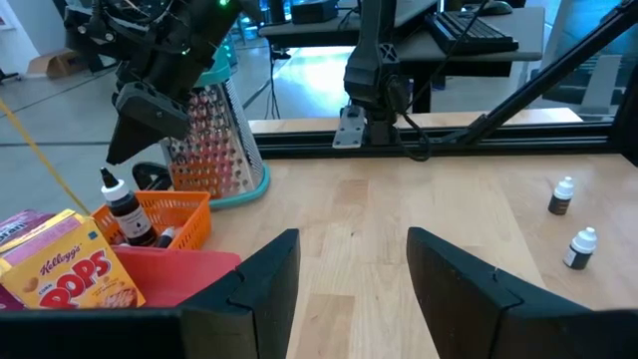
Q: distance between the spot at pixel (280, 285) and the teal-rimmed grater @ (215, 140)?
A. 414 mm
B. 282 mm
A. 414 mm
Q: distance between the spot at pixel (21, 78) and the spot at pixel (315, 207)?
A. 13007 mm
B. 2511 mm
C. 4345 mm
D. 7518 mm
D. 7518 mm
Q: distance between the spot at pixel (322, 125) and the spot at pixel (612, 132)?
A. 753 mm
B. 472 mm
B. 472 mm
Q: distance between the spot at pixel (326, 166) and the spot at pixel (115, 274)?
A. 239 mm
B. 338 mm
B. 338 mm
Checking: how far is the spot at pixel (21, 78) from my camera right now?
A. 9010 mm
B. 5556 mm
B. 5556 mm
Pick the nearer of the teal-rimmed grater @ (215, 140) and the spot at pixel (280, 285).
A. the teal-rimmed grater @ (215, 140)
B. the spot at pixel (280, 285)
B. the spot at pixel (280, 285)
Do you think the spot at pixel (115, 274) or the spot at pixel (326, 166) is closer to the camera?
A. the spot at pixel (115, 274)
B. the spot at pixel (326, 166)
A. the spot at pixel (115, 274)
Need the farther of the spot at pixel (612, 132) and the spot at pixel (322, 125) from the camera.
A. the spot at pixel (322, 125)
B. the spot at pixel (612, 132)
A. the spot at pixel (322, 125)
